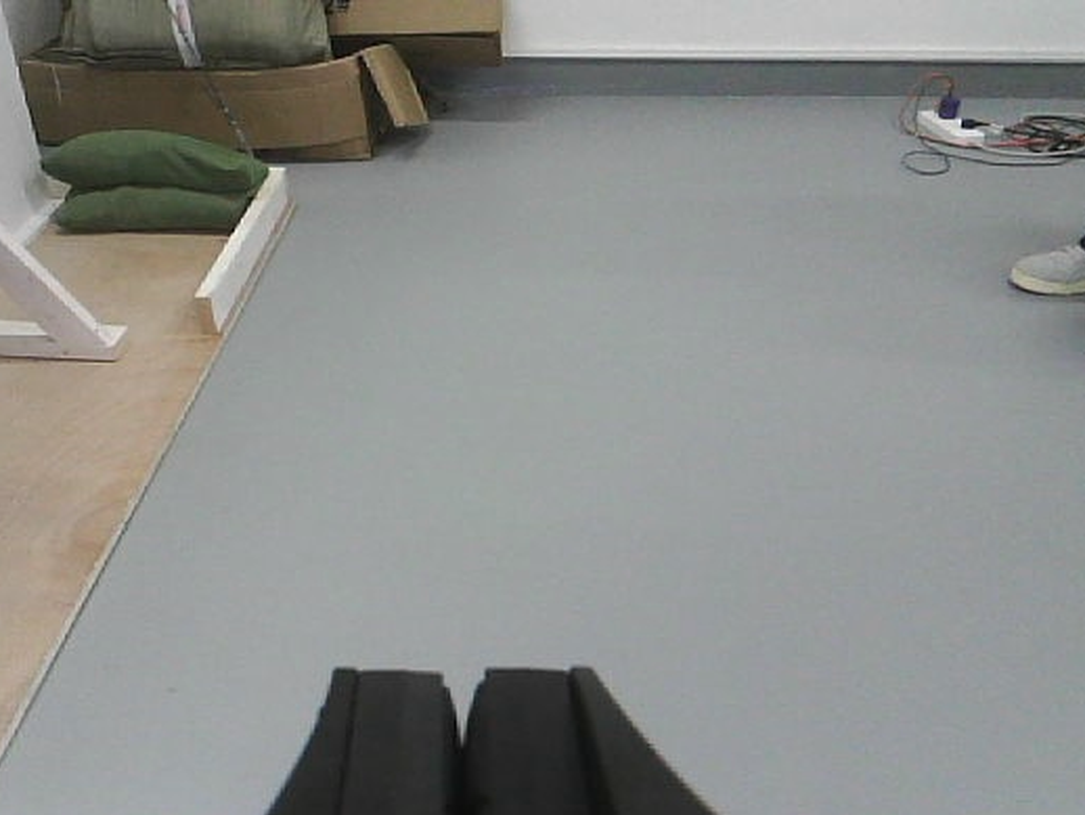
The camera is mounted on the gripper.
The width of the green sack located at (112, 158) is 0.12 m.
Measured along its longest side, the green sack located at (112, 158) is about 0.48 m.
